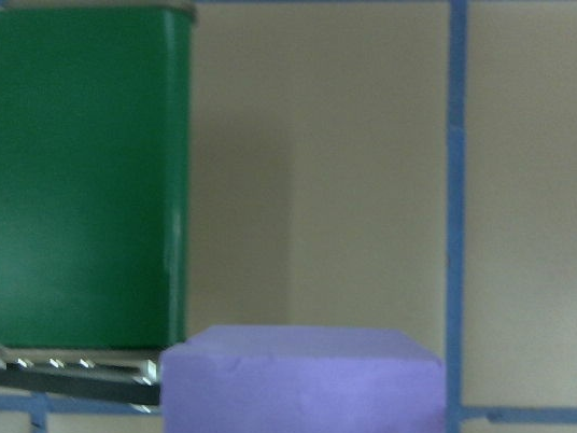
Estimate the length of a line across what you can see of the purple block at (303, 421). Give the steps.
True span ~ 6.0 cm
Endpoints: (164, 421), (444, 421)
Apparent span = 444 - 164 = 280 px
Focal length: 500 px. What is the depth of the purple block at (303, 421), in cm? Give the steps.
Depth = focal length * true span / apparent span = 500 * 6.0 / 280 = 10.7 cm
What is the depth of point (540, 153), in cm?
27.8
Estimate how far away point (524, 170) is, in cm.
27.9
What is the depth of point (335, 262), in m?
0.28
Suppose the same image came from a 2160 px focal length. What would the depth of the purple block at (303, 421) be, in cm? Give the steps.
Depth = focal length * true span / apparent span = 2160 * 6.0 / 280 = 46.3 cm
